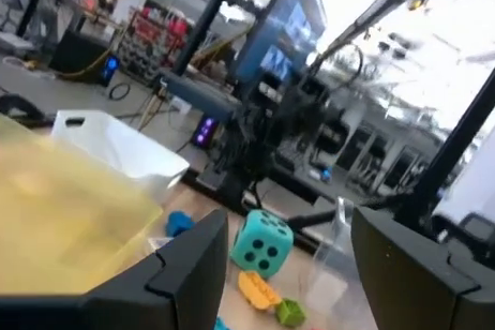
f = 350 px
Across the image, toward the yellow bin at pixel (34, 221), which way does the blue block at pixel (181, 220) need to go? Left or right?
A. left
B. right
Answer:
A
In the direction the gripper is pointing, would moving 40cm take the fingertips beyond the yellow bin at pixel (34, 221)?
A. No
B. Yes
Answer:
B
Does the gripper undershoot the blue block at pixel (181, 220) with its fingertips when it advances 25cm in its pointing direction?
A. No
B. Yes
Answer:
B
